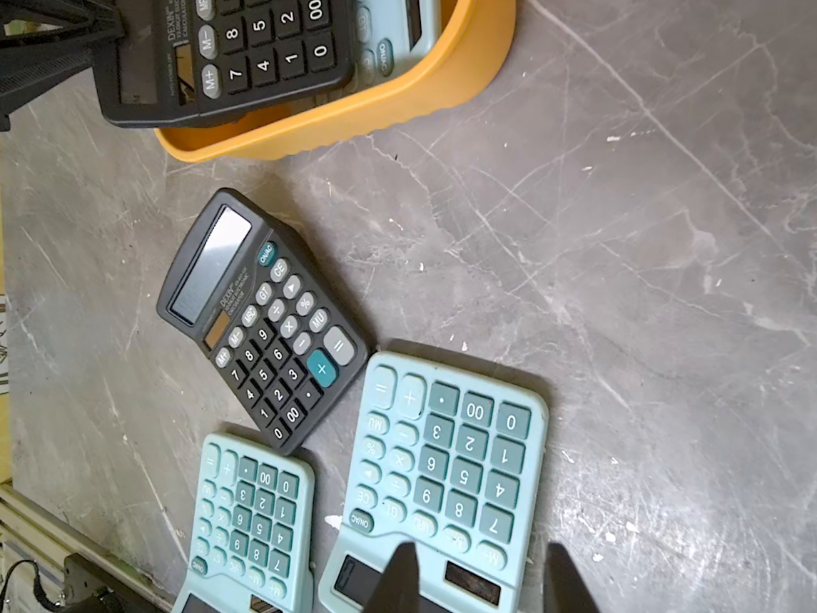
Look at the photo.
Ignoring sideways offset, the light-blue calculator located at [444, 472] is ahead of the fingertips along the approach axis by 14 centimetres.
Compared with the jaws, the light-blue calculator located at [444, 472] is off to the left.
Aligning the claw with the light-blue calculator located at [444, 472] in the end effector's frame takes 2 centimetres to the left and 12 centimetres down.
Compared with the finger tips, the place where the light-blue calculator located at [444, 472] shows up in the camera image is higher.
